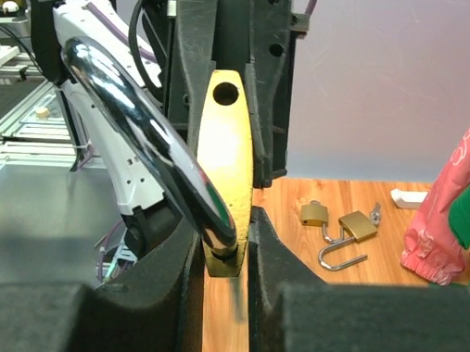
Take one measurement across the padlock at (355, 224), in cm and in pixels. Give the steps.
Actual size ≈ 5.4 cm
Edge pixels: (346, 215), (368, 236)
Size in the image = √((368 - 346)² + (236 - 215)²) = 30 px
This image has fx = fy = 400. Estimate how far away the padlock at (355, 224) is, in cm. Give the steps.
Distance = focal length · actual size / size in the image = 400 · 5.4 / 30 = 72.0 cm
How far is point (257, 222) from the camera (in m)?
0.120
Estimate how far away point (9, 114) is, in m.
1.060
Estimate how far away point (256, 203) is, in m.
0.780
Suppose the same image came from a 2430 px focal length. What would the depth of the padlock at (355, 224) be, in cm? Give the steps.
Distance = focal length · actual size / size in the image = 2430 · 5.4 / 30 = 437.4 cm
